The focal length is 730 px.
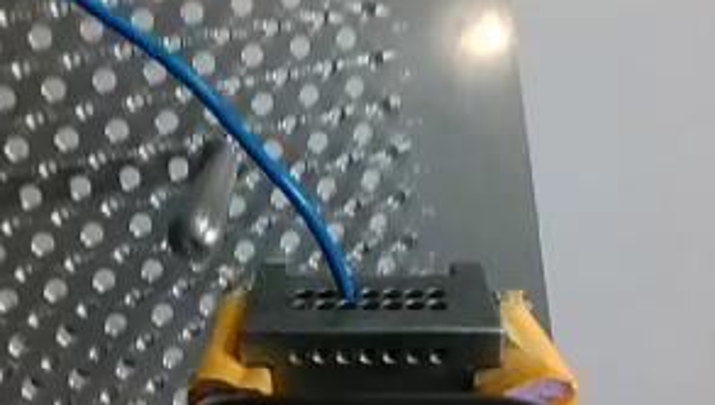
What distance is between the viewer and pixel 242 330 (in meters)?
0.113

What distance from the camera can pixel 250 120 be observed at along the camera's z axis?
309 millimetres

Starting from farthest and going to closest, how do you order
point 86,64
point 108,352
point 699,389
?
point 699,389 → point 108,352 → point 86,64

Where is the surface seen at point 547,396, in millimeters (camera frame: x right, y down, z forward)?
(29, 30, 113)

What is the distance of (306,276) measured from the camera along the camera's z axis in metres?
0.127

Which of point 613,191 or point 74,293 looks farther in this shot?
point 613,191

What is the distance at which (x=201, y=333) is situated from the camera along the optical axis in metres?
0.322

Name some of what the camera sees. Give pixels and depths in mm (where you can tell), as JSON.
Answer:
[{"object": "slim upright steel post", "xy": [201, 213], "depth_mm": 163}, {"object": "thin blue cable", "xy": [167, 57]}]

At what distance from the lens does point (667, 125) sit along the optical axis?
351 mm

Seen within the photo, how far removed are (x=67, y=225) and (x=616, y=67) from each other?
25.7 cm

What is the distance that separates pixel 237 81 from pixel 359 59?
52 mm

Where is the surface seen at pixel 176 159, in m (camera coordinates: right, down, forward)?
(-0.075, -0.018, 0.307)

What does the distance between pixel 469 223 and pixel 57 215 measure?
0.580 ft

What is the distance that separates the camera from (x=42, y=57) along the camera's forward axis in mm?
293

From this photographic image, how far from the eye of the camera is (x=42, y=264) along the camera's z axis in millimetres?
308

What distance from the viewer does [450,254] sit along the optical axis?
0.331 metres

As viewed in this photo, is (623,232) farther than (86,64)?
Yes

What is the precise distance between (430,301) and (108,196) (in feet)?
0.724
